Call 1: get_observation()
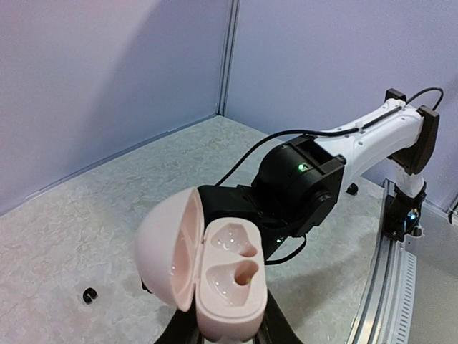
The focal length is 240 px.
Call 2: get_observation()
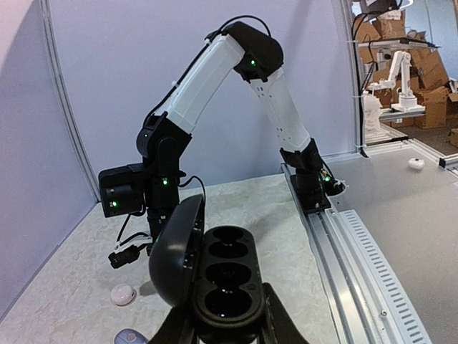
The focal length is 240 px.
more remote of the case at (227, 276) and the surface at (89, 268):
the surface at (89, 268)
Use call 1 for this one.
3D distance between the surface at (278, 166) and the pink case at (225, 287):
0.186 m
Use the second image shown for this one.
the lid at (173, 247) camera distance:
0.080 m
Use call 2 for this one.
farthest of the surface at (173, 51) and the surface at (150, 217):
the surface at (173, 51)
